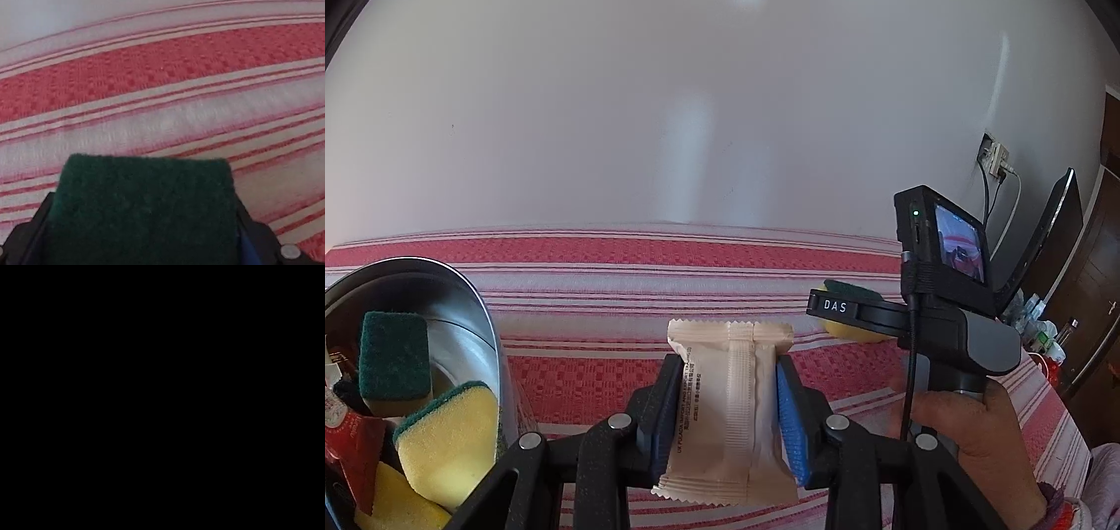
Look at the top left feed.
how much farther point [220, 48] is than point [72, 124] - 42 mm
how much farther point [209, 129] is than point [194, 219] - 60 mm
how much farther point [306, 6] is than point [16, 228] - 169 mm
how much farther point [251, 76] is than the sponge at [144, 233] - 90 mm
3D distance between point [194, 219] and the sponge at [144, 233] - 18 mm
Distance (point [306, 6], point [72, 124]) - 265 mm
